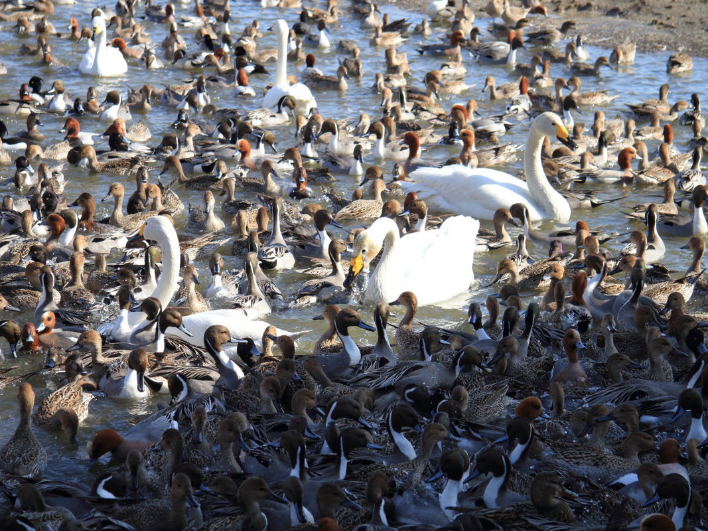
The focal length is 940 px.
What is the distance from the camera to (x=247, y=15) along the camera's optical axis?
23020 mm

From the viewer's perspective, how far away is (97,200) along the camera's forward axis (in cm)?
1205

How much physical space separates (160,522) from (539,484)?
7.52 ft

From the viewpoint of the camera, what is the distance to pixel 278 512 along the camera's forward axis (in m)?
5.70

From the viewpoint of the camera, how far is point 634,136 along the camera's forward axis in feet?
48.4

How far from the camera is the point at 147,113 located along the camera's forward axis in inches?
624

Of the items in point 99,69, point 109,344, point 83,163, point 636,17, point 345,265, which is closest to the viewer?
point 109,344

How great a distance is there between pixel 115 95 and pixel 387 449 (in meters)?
10.0

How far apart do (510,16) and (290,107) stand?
8.82 m

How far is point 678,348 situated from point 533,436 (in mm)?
2366

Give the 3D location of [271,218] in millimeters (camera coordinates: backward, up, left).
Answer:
(-11541, 575, 1019)

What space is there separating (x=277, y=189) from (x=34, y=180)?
327cm

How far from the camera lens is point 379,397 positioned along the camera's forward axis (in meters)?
7.24

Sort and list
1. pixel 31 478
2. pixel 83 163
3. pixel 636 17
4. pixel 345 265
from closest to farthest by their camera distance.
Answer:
pixel 31 478 → pixel 345 265 → pixel 83 163 → pixel 636 17

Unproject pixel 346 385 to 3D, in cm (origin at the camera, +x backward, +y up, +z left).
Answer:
(-745, -96, 6)

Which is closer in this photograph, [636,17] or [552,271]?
[552,271]

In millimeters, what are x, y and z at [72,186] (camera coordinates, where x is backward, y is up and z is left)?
(-12522, 1057, 3749)

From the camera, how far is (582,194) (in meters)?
12.3

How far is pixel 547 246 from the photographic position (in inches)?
426

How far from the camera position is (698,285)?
31.6 feet

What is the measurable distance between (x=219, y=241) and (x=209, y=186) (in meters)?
1.84

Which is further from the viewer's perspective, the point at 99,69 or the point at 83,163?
the point at 99,69

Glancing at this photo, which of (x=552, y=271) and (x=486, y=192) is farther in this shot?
(x=486, y=192)
